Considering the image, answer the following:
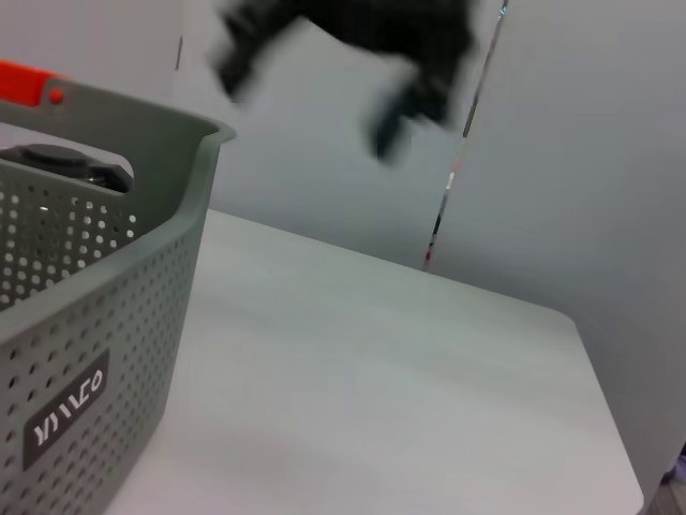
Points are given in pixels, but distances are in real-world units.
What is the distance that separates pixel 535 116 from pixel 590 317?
0.280m

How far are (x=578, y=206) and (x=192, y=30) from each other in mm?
552

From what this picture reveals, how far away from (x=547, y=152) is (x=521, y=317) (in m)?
0.214

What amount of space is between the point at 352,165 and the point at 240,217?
7.10 inches

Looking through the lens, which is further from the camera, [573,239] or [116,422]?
[573,239]

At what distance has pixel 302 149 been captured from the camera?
2.939ft

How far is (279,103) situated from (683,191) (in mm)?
525

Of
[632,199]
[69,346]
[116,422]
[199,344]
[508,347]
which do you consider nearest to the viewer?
[69,346]

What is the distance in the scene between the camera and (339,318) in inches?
26.32

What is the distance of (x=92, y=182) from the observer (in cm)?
49.6

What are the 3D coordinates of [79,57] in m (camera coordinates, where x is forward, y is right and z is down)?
(0.880, -0.341, -0.272)

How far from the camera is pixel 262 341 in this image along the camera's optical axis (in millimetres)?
581

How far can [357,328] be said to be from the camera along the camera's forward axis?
0.654 m

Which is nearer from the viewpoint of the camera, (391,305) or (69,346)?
(69,346)

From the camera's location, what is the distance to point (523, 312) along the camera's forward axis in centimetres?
81.7

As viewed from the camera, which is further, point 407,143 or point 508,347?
point 407,143

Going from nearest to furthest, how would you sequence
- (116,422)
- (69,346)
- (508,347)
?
(69,346), (116,422), (508,347)

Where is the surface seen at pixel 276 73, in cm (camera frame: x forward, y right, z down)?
(86.8, -7.9, -24.9)

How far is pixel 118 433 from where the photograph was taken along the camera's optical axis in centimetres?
32.4

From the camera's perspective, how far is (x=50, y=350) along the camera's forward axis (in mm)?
228

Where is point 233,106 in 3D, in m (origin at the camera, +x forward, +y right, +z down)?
(0.890, -0.139, -0.210)

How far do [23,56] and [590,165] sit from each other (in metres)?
0.761

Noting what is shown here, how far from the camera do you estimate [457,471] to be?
467mm
